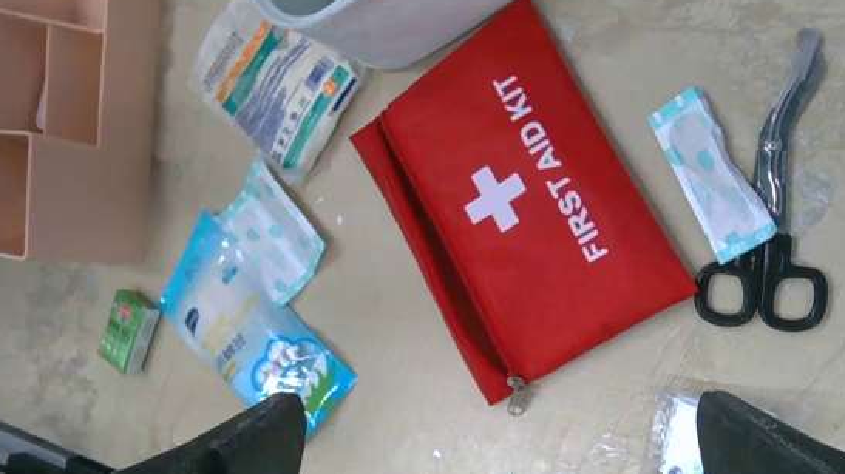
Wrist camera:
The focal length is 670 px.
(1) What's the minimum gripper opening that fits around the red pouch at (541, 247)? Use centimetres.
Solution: 12.5
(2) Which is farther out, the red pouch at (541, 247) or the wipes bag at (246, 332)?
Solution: wipes bag
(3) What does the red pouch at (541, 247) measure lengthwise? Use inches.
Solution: 7.1
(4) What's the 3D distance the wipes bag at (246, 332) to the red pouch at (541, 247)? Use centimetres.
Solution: 22.4
